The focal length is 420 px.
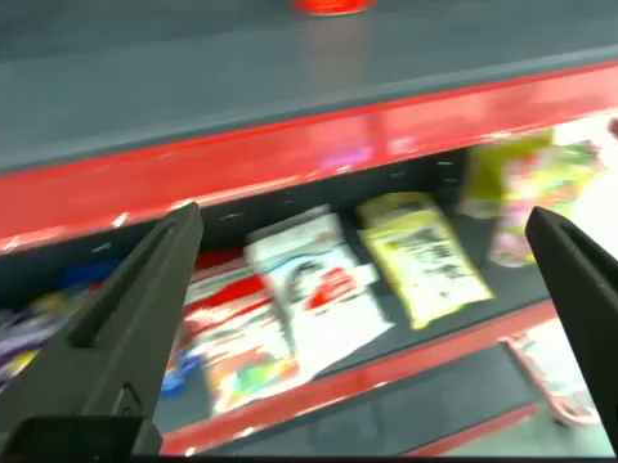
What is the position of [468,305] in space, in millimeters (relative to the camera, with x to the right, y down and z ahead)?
(246, 115, 634)

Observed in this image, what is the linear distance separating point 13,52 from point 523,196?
60.1 cm

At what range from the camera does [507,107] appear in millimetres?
292

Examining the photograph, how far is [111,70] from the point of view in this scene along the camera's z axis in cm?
31.7

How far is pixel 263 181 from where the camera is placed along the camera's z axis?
268 millimetres

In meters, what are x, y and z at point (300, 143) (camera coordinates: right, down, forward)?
(-0.005, -0.055, 0.267)

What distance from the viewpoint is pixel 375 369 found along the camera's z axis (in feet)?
1.95

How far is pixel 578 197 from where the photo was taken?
0.62 meters

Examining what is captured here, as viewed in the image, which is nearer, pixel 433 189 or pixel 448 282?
pixel 448 282

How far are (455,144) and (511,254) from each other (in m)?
0.45

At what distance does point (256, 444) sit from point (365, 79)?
0.83 m

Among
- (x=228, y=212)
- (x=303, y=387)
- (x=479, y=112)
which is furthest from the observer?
(x=228, y=212)

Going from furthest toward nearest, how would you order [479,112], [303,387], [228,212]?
[228,212], [303,387], [479,112]

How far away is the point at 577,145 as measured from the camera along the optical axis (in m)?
0.61

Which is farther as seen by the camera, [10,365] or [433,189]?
[433,189]

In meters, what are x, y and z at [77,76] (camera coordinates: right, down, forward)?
(-0.165, -0.111, 0.313)

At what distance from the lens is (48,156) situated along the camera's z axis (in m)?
0.24

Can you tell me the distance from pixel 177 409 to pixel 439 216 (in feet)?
1.73

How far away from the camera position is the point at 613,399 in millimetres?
84

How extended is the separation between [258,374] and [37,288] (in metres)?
0.39

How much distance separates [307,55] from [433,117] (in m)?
0.11

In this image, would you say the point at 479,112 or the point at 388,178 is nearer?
the point at 479,112

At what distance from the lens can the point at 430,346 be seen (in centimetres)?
60.6
